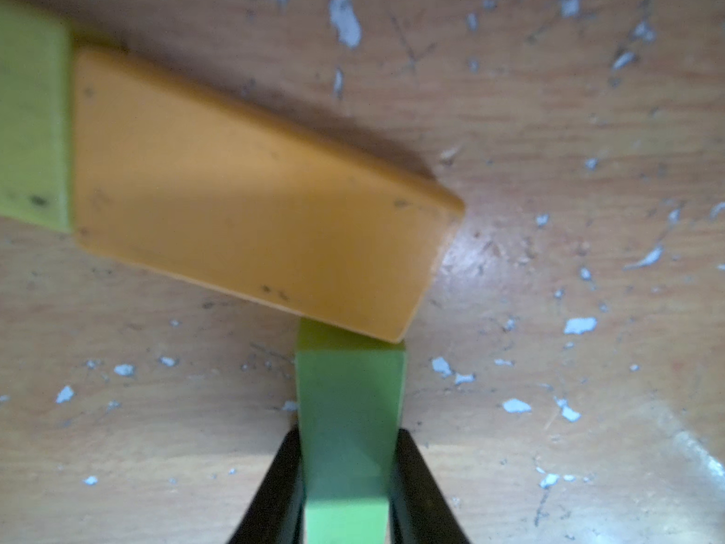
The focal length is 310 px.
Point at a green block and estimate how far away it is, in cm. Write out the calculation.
Location: (351, 377)
Edges: (299, 431), (398, 431)
Apparent span = 398 − 299 = 99 px
Real span ≈ 2.4 cm
Depth = focal length × real span ÷ apparent span = 310 × 2.4 ÷ 99 = 7.5 cm
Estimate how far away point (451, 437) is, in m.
0.10
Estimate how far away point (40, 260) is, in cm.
6.5
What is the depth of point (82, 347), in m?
0.08
